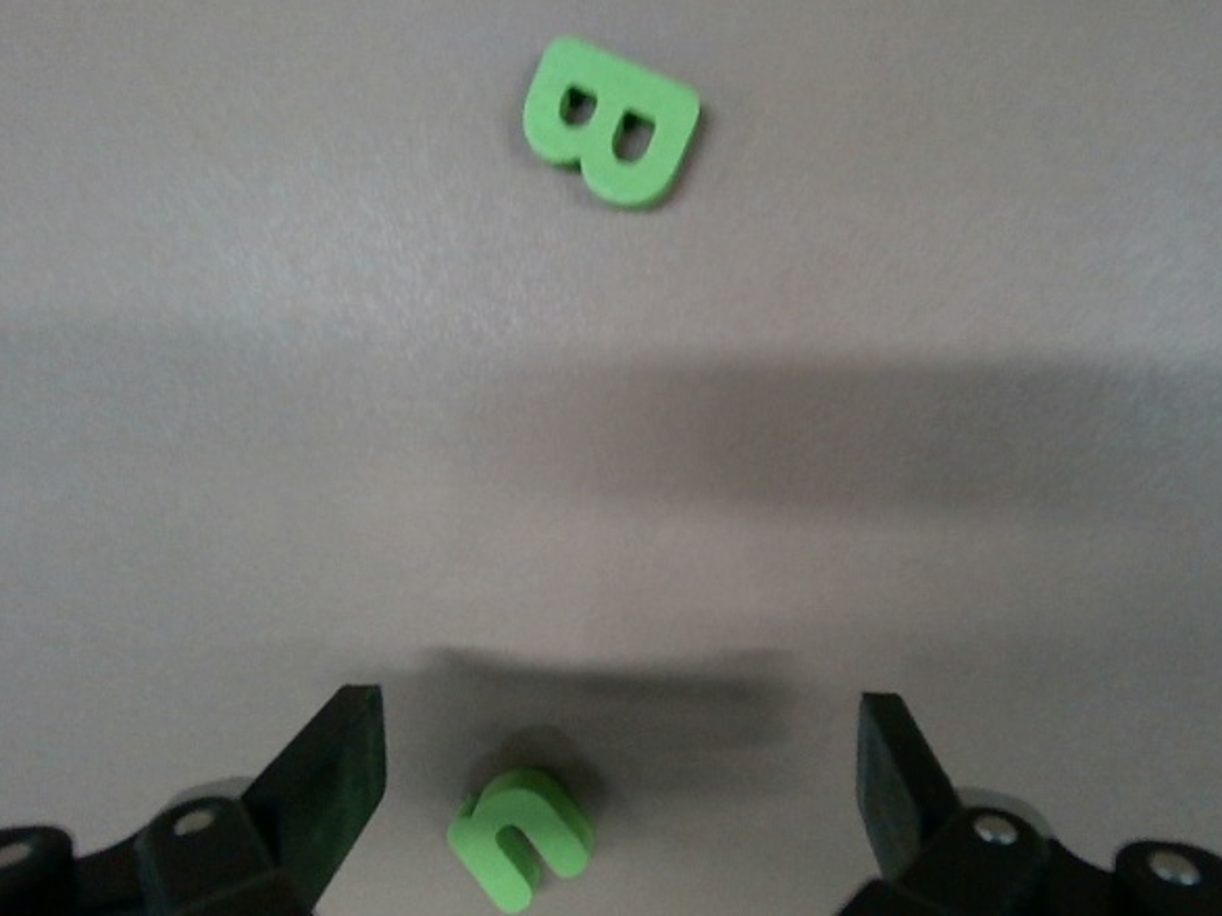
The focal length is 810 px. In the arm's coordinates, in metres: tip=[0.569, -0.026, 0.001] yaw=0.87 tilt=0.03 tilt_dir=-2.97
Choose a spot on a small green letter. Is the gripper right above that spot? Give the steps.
Small green letter: at (575, 71)
Where the gripper would land: (624, 720)
Gap right in the image ≈ -0.005 m
Gap up in the image ≈ 0.130 m
Image right, in the arm's axes = (cos(yaw), sin(yaw)) = (cos(0.87), sin(0.87)) = (0.645, 0.764)
Image up, in the arm's axes = (-sin(yaw), cos(yaw)) = (-0.764, 0.645)
Move = gap right × image right + gap up × image up = -0.005 × (0.645, 0.764) + 0.130 × (-0.764, 0.645) = (-0.103, 0.080) m
Goal = tip + move = (0.569, -0.026) + (-0.103, 0.080) = (0.466, 0.054) m
Distance to move = √((-0.103)² + 0.080²) = 0.130 m
Lined up (within 0.02 m)? 0.130 ≥ 0.02, so no
